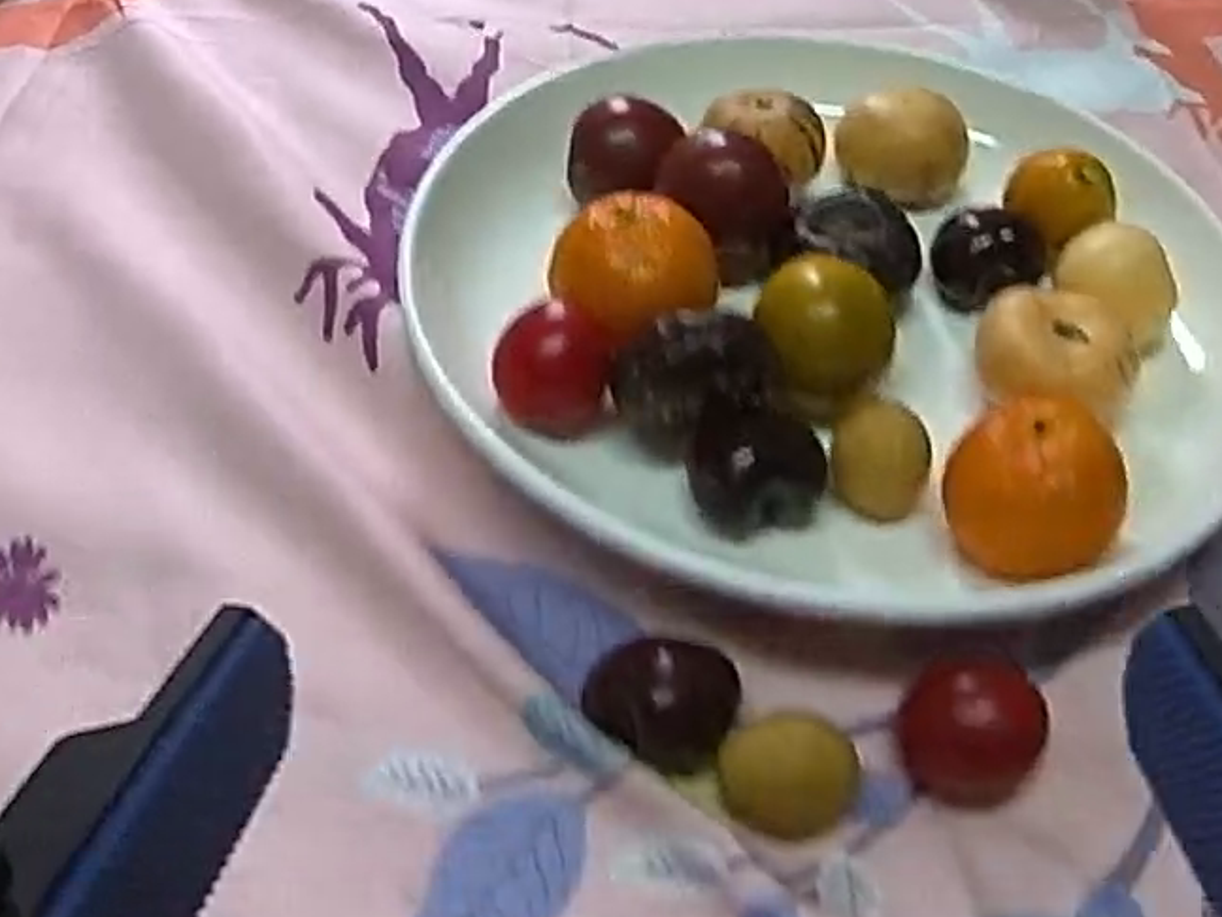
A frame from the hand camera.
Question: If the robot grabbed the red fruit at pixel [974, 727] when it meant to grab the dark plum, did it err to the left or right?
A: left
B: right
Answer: B

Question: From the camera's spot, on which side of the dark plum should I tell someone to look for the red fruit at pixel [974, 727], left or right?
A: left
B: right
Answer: B

